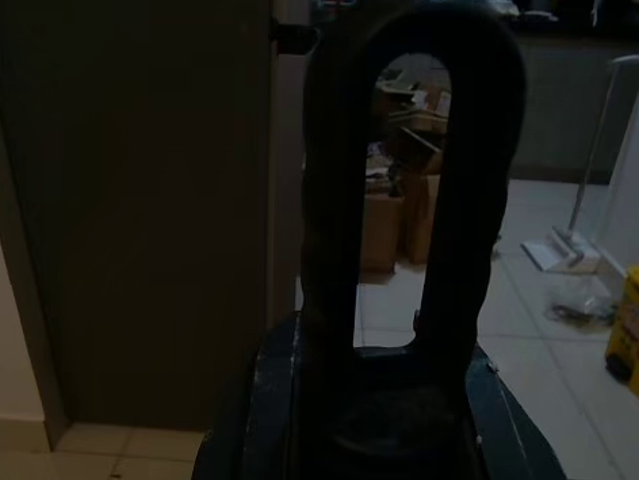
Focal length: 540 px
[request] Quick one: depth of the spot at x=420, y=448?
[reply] Approx. 7.0 cm
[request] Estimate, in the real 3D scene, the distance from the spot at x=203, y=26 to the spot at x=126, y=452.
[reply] Approx. 87.9 cm
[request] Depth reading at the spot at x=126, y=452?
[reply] Approx. 115.2 cm
